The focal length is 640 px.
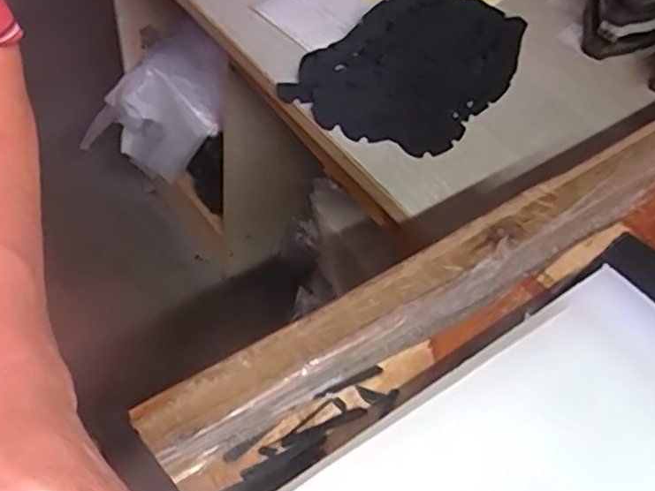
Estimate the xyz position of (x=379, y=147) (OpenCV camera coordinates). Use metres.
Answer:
(0.058, -0.112, 0.740)

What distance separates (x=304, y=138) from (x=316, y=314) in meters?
0.488

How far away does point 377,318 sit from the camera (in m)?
0.358

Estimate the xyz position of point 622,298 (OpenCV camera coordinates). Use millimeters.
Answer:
(165, 30, 376)

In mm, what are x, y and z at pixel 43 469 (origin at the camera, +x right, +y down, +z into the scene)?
(-82, 65, 179)

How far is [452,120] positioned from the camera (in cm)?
79.2

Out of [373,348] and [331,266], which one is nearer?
[373,348]

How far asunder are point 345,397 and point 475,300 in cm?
10.2

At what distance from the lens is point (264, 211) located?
133.1 cm

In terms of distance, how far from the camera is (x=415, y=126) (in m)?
0.766

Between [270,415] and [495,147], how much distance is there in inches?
21.19

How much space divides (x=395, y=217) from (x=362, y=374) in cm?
35.7

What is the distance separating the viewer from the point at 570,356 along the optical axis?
336mm

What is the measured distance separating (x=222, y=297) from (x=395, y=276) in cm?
112.6

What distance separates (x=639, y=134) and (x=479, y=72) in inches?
14.93

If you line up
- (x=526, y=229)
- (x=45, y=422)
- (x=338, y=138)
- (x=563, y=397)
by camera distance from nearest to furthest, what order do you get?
(x=45, y=422) < (x=563, y=397) < (x=526, y=229) < (x=338, y=138)

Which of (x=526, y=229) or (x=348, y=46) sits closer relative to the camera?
(x=526, y=229)

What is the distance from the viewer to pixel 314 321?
358 millimetres

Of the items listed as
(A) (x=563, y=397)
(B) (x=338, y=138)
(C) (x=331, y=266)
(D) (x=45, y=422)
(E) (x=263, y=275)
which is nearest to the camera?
(D) (x=45, y=422)

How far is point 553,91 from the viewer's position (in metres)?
0.861

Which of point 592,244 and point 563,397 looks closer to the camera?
point 563,397

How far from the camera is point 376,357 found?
36.3 cm

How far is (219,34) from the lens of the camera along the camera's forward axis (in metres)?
0.856
